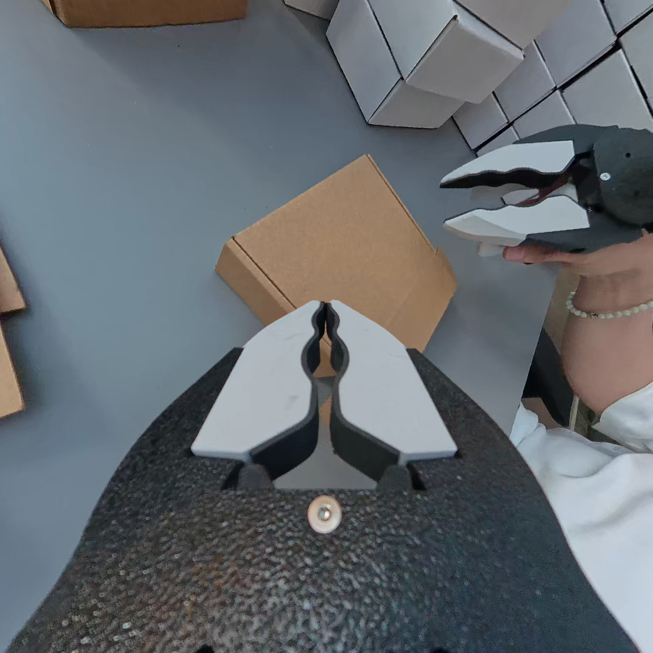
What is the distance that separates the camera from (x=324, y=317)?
0.398ft

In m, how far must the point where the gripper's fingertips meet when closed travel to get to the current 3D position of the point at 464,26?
0.266

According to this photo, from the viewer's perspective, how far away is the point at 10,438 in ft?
0.392

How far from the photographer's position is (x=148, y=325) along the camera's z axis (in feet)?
0.510

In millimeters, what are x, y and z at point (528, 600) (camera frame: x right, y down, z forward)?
(29, 40, 40)

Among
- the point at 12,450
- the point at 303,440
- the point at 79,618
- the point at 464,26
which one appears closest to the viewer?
the point at 79,618

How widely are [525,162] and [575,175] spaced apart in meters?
0.041

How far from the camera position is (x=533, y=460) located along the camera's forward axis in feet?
1.111

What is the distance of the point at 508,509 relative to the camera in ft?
0.174

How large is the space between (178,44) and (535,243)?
303 millimetres

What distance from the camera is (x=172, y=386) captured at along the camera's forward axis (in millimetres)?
155

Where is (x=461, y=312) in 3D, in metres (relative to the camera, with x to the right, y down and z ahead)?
(0.157, -0.016, 0.317)

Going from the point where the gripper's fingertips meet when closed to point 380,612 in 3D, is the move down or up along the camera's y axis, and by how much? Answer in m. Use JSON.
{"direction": "down", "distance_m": 0.051}

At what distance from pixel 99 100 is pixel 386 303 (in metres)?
0.222

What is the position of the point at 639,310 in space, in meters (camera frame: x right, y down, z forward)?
(0.305, -0.016, 0.267)

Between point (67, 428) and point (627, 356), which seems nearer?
point (67, 428)

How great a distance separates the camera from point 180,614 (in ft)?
0.127

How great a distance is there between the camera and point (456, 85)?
11.24 inches

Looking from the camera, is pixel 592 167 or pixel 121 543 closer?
pixel 121 543

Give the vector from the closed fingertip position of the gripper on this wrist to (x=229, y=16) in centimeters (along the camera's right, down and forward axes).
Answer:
(-8.2, -25.1, 8.9)

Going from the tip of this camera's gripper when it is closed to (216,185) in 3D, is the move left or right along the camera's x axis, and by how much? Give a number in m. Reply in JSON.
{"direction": "left", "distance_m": 0.078}

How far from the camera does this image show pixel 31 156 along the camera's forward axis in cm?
14.5

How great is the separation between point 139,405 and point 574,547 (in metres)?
0.388

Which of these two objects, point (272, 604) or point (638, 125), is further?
point (638, 125)

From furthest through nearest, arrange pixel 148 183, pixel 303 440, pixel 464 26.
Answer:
pixel 464 26 → pixel 148 183 → pixel 303 440

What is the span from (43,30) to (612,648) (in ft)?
1.066

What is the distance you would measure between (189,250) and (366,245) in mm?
121
